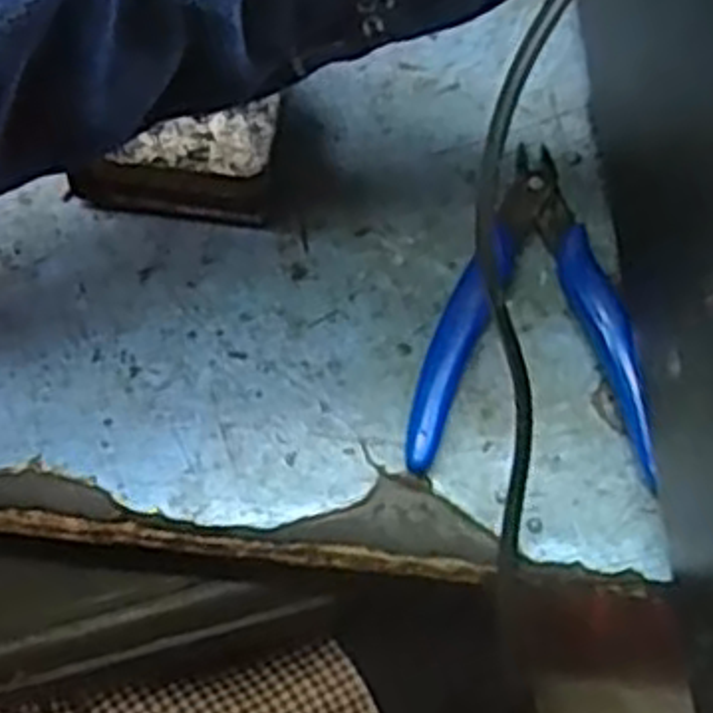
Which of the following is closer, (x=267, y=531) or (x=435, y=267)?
(x=267, y=531)

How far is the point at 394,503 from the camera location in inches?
14.24

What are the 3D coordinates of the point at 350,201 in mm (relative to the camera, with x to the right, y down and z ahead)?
(-2, -54, 408)

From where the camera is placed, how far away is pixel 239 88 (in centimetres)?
29.1

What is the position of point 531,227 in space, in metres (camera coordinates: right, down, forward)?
(0.059, -0.044, 0.405)

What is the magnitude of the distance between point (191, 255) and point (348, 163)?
0.067 m

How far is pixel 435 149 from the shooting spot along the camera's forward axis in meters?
0.422

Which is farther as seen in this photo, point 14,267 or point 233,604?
point 233,604

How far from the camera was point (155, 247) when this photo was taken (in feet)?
1.303

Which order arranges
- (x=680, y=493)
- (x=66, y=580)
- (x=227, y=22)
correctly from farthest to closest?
(x=66, y=580), (x=680, y=493), (x=227, y=22)

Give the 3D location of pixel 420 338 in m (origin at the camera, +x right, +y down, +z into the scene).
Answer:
(0.021, -0.006, 0.387)

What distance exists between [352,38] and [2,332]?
0.161m

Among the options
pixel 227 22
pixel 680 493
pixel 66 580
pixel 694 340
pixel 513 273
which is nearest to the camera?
pixel 227 22

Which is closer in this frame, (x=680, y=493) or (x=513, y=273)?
(x=680, y=493)

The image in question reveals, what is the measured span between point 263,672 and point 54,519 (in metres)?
0.251

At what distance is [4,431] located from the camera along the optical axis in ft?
1.175

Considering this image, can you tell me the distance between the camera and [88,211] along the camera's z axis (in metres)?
0.401

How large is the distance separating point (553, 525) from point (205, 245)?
5.79 inches

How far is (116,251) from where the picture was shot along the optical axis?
39.5 cm

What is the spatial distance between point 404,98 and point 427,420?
0.135 m

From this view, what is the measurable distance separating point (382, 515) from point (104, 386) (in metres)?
0.096

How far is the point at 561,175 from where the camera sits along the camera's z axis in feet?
1.387

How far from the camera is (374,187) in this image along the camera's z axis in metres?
0.413
